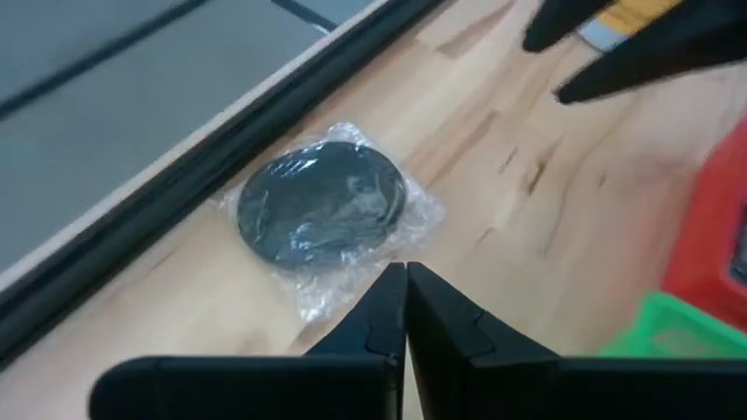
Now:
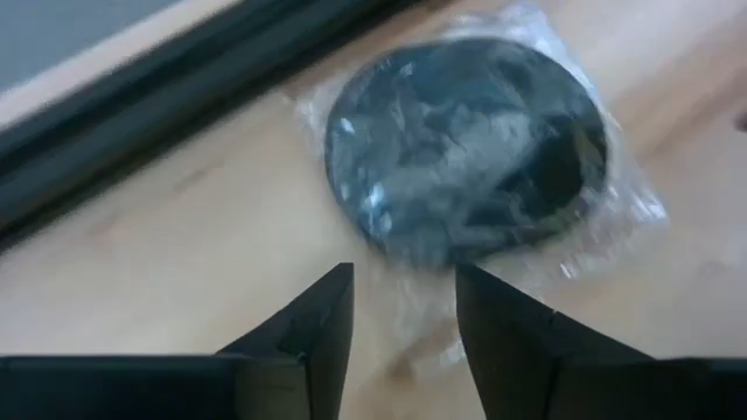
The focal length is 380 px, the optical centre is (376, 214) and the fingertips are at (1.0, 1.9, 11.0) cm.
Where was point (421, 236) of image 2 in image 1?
[323, 253]
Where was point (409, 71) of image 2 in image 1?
[280, 169]
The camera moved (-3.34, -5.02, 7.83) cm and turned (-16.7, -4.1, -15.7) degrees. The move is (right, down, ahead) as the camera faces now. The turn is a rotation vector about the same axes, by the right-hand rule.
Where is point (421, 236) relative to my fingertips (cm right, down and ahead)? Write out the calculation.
Match in image 1: (323, 253)
Lens distortion: small
Corrected for the turn = (323, 253) rotated by (16.7, 4.1, 15.7) degrees = (356, 130)
Disparity in y = 130 - 236 = -106 px
Pixels from centre = 130 - 214 = -84 px
Depth = (focal length * move down - pixels from centre * move ahead) / disparity = (380 * (-5.02) - (-84) * 7.83) / (-106) = (-1907.6 - (-657.72)) / (-106) = -1249.88 / (-106) = 11.8 cm
Right of the camera = (x - centre x) * depth / focal length = (421 - 376) * 11.8 / 380 = 1.4 cm
Down from the camera = (y - centre y) * depth / focal length = (236 - 214) * 11.8 / 380 = 0.7 cm
Offset = (right, down, depth) - fingertips = (1.4, 0.7, 11.8) - (1.0, 1.9, 11.0) = (0.4, -1.2, 0.8) cm
Between the fingers? maybe
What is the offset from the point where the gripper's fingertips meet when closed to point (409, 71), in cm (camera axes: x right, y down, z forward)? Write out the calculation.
Match in image 1: (280, 169)
Lens distortion: small
Corrected for the turn = (280, 169) rotated by (16.7, 4.1, 15.7) degrees = (334, 29)
Disparity in x = 334 - 409 = -75 px
Pixels from centre = 334 - 376 = -42 px
Depth = (focal length * move right - pixels from centre * move ahead) / disparity = (380 * (-3.34) - (-42) * 7.83) / (-75) = (-1269.2 - (-328.86)) / (-75) = -940.34 / (-75) = 12.5 cm
Right of the camera = (x - centre x) * depth / focal length = (409 - 376) * 12.5 / 380 = 1.1 cm
Down from the camera = (y - centre y) * depth / focal length = (71 - 214) * 12.5 / 380 = -4.7 cm
Offset = (right, down, depth) - fingertips = (1.1, -4.7, 12.5) - (1.0, 1.9, 11.0) = (0.1, -6.6, 1.5) cm
Between the fingers? no
